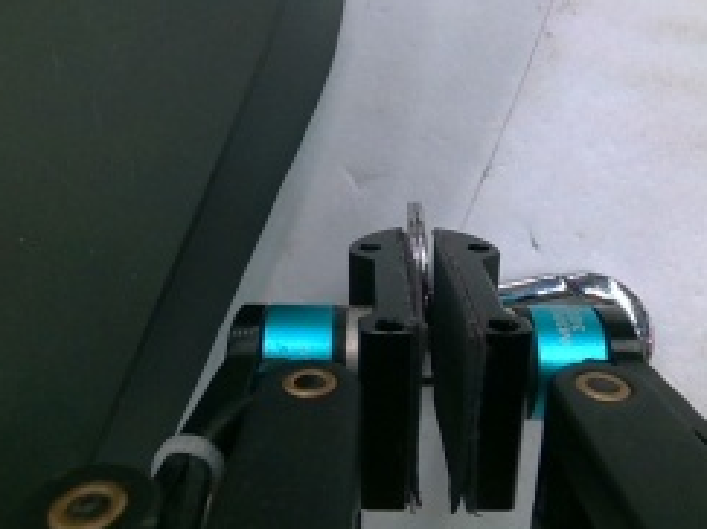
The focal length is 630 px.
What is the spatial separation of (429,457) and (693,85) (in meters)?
0.087

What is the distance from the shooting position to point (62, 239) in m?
0.142

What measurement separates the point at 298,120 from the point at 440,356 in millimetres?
63

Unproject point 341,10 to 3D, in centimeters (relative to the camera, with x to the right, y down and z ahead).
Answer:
(-0.2, -5.4, 13.4)

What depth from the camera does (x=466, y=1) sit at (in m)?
0.131

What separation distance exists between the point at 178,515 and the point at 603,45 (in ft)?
0.377

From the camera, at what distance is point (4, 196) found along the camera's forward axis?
14.6cm

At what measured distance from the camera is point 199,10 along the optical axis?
0.141 meters

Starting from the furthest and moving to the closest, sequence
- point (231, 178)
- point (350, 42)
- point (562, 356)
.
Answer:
point (350, 42) > point (231, 178) > point (562, 356)

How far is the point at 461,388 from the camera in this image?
0.256ft

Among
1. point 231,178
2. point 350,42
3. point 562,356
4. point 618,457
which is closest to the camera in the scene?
point 618,457

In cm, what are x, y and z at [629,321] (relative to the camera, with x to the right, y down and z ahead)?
(3.5, 0.7, 8.0)

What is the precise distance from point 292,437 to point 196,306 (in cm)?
6.2

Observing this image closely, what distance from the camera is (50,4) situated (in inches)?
5.86

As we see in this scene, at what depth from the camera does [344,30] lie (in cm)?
13.5

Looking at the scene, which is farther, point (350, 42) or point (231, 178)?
point (350, 42)

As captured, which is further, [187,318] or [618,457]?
[187,318]

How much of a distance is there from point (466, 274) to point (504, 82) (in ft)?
0.189

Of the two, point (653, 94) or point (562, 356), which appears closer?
point (562, 356)

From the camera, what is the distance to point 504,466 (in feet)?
0.257

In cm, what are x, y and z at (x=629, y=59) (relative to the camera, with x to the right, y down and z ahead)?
(5.5, -4.0, 12.3)

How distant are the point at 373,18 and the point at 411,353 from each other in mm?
86

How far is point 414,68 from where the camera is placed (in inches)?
5.17
